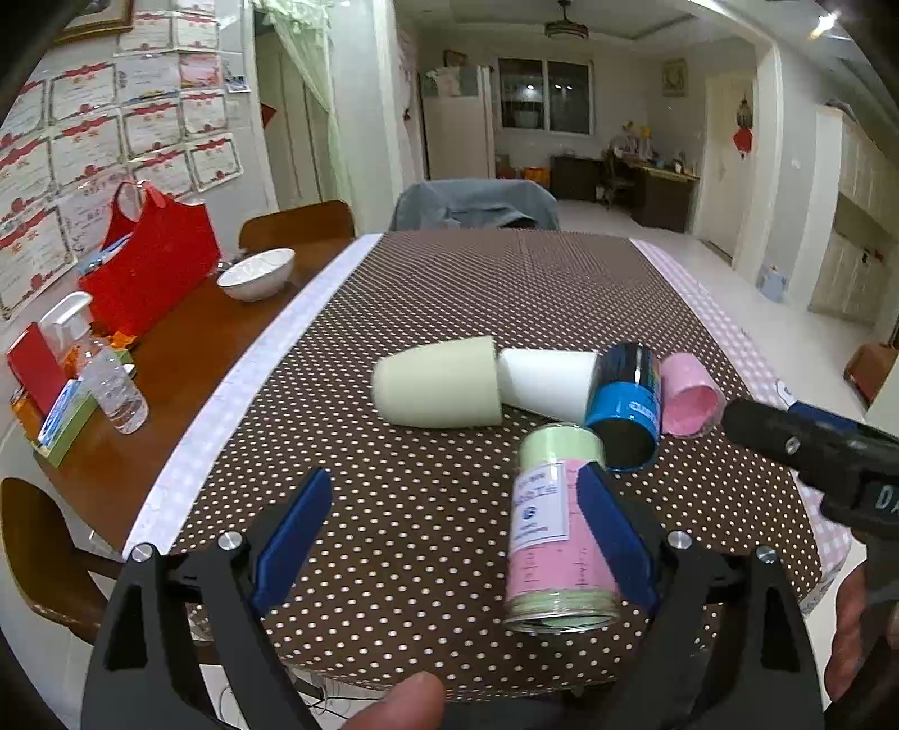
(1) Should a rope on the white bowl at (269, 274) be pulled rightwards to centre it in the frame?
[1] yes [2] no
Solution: 1
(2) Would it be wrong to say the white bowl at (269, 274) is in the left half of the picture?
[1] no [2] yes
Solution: 1
